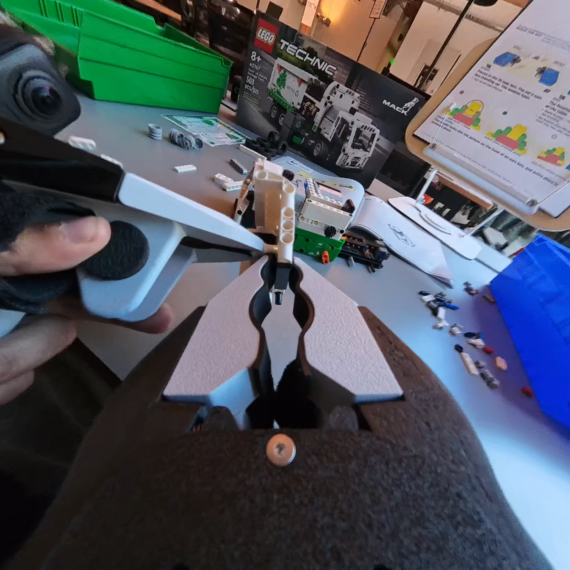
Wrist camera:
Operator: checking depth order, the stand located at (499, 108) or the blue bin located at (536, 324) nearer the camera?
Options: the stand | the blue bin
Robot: the blue bin
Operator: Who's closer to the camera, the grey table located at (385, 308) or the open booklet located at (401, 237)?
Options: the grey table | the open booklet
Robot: the grey table
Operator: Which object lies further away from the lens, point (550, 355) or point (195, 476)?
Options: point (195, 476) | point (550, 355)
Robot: point (550, 355)
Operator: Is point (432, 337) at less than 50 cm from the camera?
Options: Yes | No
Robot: Yes
